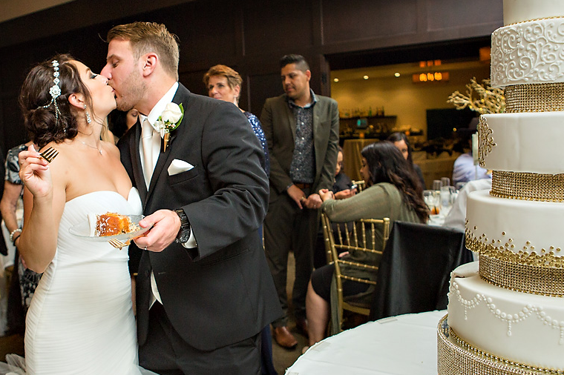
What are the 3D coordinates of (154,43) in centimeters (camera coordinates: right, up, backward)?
(-40, 45, -159)

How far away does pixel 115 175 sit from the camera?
5.40ft

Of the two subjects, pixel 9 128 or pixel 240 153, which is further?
pixel 9 128

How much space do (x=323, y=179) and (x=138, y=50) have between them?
2.31 meters

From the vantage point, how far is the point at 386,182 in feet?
8.92

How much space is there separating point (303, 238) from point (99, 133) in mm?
2180

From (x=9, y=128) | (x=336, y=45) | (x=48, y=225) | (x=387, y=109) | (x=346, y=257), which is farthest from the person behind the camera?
(x=387, y=109)

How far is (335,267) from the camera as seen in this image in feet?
8.99

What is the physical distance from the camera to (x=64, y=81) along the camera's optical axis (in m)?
1.54

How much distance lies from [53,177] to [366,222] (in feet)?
5.59

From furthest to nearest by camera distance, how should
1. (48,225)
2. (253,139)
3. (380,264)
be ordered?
(380,264), (253,139), (48,225)

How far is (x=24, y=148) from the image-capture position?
92.5 inches

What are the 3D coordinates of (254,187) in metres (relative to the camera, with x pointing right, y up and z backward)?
(-0.08, 0.00, -1.49)

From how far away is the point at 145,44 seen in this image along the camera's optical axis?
157 cm

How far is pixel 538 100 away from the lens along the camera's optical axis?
3.22ft

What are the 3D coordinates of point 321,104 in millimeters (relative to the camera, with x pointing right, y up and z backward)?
(294, 618, -3754)

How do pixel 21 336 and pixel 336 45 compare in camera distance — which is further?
pixel 336 45

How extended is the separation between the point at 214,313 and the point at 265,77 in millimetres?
4103

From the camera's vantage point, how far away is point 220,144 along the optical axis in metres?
1.51

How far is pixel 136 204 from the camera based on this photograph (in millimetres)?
1625

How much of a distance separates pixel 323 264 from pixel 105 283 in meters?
2.82

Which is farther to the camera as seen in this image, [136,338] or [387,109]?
[387,109]

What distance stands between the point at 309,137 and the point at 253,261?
2171 mm
